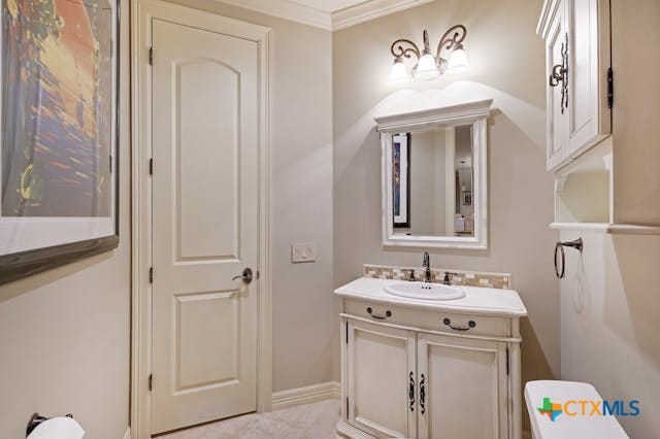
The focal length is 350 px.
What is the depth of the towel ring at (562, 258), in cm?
153.1
